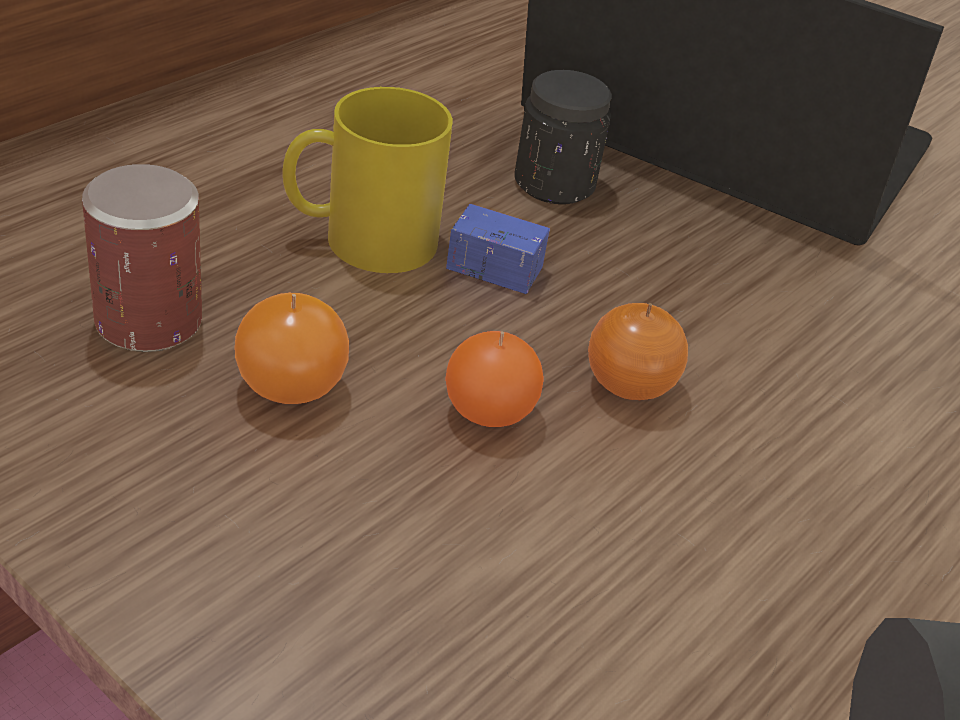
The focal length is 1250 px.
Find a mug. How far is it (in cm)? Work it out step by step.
Location: (381, 178)
Opposite edges: (353, 265), (374, 87)
Span in pixels = sqrt((374 - 353)**2 + (265 - 87)**2) = 179 px
Real span ~ 13.7 cm
Depth = focal length * real span / span in pixels = 1250 * 13.7 / 179 = 95.7 cm
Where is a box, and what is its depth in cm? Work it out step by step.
Location: (497, 248)
Opposite edges: (451, 234), (542, 262)
Span in pixels = sqrt((542 - 451)**2 + (262 - 234)**2) = 95 px
Real span ~ 7.4 cm
Depth = focal length * real span / span in pixels = 1250 * 7.4 / 95 = 97.4 cm
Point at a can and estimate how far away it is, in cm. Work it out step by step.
Location: (144, 256)
Opposite edges: (139, 164), (146, 351)
Span in pixels = sqrt((146 - 139)**2 + (351 - 164)**2) = 187 px
Real span ~ 12.6 cm
Depth = focal length * real span / span in pixels = 1250 * 12.6 / 187 = 84.2 cm
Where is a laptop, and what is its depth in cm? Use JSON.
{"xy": [755, 95], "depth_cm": 103.3}
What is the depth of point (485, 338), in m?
0.827
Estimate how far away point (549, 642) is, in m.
0.718
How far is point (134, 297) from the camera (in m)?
0.829
